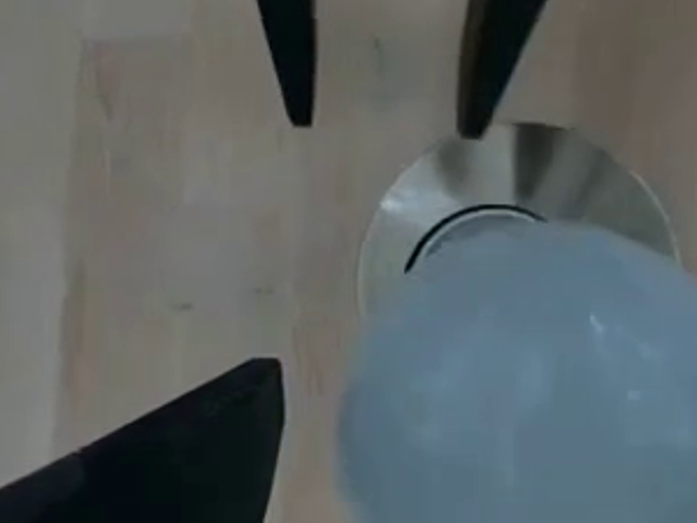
Question: Please report the distance between the lens and the spot at (654, 298). Roughly is fine.
Answer: 100 millimetres

Question: Please report the distance between the lens and the spot at (654, 75). Roughly is fine.
Answer: 222 millimetres

Question: Please report the distance between the lens and the spot at (168, 366). Roughly is fine.
Answer: 270 millimetres

Question: Please report the distance between the lens and the spot at (547, 33). Roughly is fine.
Answer: 232 millimetres

Question: Please report the distance between the lens and the spot at (533, 463). Roughly is fine.
Answer: 96 millimetres

Question: Please report the distance between the lens and the spot at (84, 412). Roughly is fine.
Answer: 279 millimetres

